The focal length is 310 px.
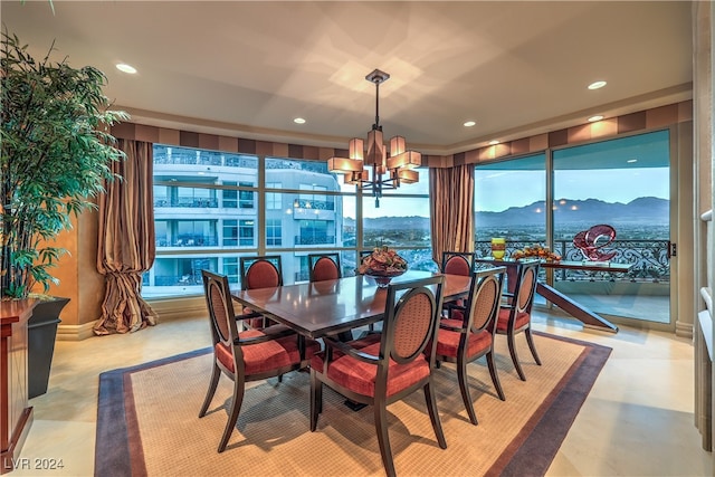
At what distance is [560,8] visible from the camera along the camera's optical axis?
2.04m

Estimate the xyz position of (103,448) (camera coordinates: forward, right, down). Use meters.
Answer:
(1.82, -1.50, 1.24)

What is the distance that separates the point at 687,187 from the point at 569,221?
125cm

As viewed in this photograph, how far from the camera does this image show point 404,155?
2844 millimetres

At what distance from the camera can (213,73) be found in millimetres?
2854

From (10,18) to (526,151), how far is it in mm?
5645

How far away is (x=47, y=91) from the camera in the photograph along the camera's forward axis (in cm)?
205

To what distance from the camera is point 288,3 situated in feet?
6.51

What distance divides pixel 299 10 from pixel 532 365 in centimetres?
348

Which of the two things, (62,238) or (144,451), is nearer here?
(144,451)

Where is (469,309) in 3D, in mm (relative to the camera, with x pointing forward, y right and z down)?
(2068, 751, 478)

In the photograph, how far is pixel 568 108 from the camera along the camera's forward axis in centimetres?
377

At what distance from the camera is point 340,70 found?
2799 mm

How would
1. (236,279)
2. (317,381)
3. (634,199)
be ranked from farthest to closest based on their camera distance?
1. (236,279)
2. (634,199)
3. (317,381)

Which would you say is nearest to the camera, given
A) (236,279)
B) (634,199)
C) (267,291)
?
(267,291)

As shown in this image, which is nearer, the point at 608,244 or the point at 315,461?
the point at 315,461

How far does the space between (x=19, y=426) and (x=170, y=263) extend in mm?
2854

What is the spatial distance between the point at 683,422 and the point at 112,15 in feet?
15.5

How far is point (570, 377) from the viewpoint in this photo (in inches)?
106

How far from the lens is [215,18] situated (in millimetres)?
2117

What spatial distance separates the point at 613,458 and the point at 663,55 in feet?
10.2

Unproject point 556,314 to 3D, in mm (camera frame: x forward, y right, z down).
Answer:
(4582, 2956, 1126)

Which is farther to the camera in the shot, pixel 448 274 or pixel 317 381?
pixel 448 274
